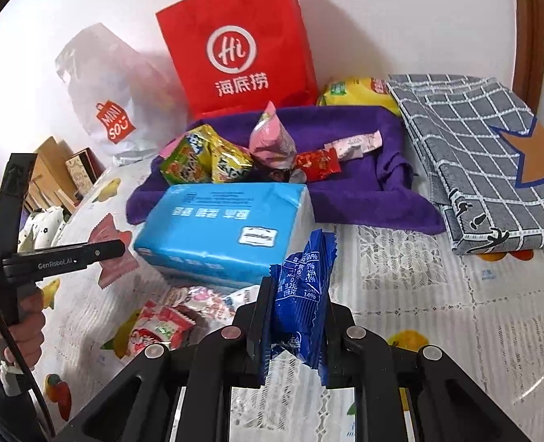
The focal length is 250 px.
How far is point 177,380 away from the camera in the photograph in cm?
6.6

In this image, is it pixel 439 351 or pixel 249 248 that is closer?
pixel 439 351

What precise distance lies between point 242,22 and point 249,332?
15.34 inches

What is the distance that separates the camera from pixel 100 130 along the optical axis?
43.1 centimetres

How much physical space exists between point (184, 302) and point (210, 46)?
0.369 meters

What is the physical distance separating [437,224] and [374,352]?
19.1cm

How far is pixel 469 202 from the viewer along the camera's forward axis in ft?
0.556

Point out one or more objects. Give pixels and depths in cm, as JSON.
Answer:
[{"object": "blue packet", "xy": [302, 302], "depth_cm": 8.6}]

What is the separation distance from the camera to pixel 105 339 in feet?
0.675

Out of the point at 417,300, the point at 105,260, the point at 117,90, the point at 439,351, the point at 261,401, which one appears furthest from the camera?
the point at 117,90

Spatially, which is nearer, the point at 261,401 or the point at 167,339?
the point at 261,401

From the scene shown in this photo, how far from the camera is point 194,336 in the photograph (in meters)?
0.196

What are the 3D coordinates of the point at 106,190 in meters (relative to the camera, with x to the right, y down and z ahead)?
(-0.345, -0.062, 0.435)

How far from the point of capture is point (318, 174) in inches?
10.99

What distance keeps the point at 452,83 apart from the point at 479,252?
12.42 inches

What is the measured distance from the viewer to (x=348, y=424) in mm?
121

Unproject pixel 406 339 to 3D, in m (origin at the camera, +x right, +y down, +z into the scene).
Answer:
(0.098, 0.089, 0.152)

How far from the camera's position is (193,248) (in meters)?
0.189
